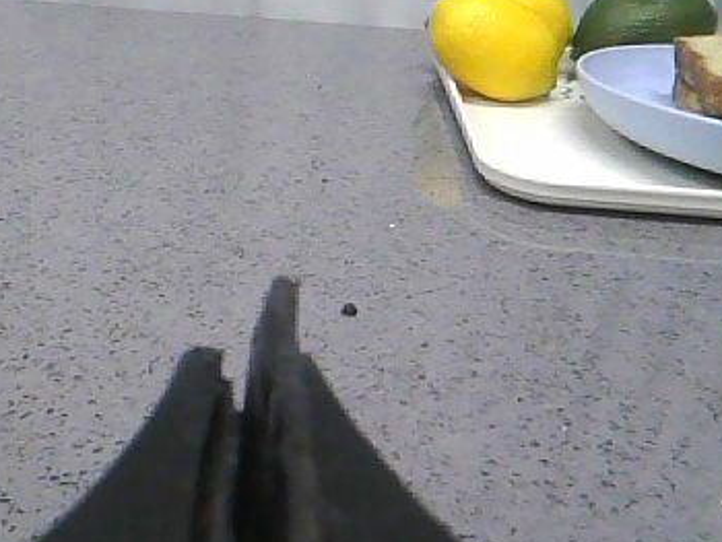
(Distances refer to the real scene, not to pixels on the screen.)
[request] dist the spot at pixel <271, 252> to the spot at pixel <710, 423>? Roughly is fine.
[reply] 161 millimeters
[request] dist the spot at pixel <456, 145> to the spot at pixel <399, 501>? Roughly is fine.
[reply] 445 millimeters
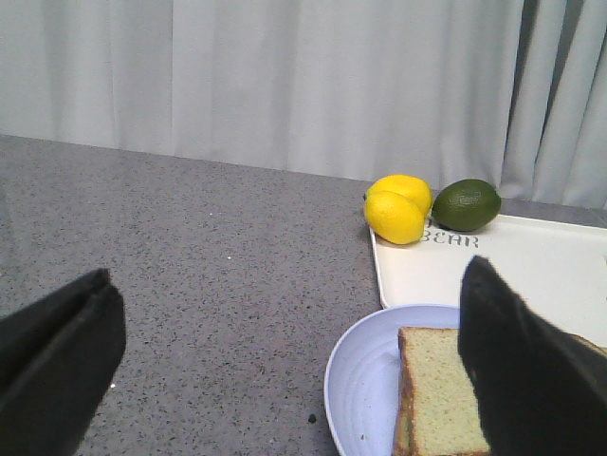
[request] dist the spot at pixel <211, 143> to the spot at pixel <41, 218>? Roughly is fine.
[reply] 276 millimeters
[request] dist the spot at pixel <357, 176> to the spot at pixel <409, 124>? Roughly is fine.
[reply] 115 millimeters
